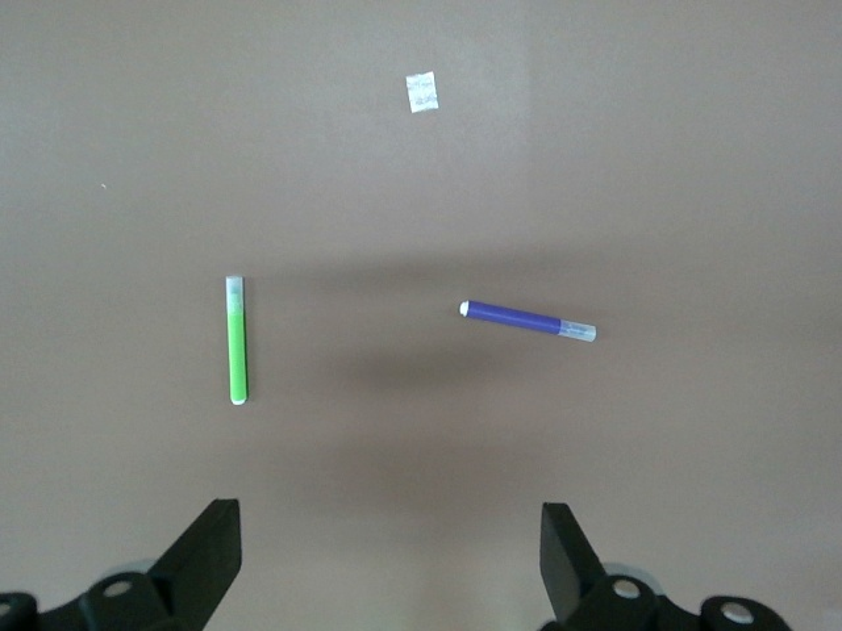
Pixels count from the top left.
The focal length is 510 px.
- For the green pen seen at <237, 339>, the stationary target, which direction must the small white paper scrap seen at <421, 92> be moved horizontally in the image?
- Left
- In the image, going from the green pen seen at <237, 339> to the small white paper scrap seen at <421, 92>, is the direction up or down?
- Up
- Toward the purple pen seen at <526, 320>, how far does the small white paper scrap seen at <421, 92> need to go in each camera direction: left/right, up/down, forward/back?
- 3.9 inches right; 7.7 inches down; 2.0 inches forward
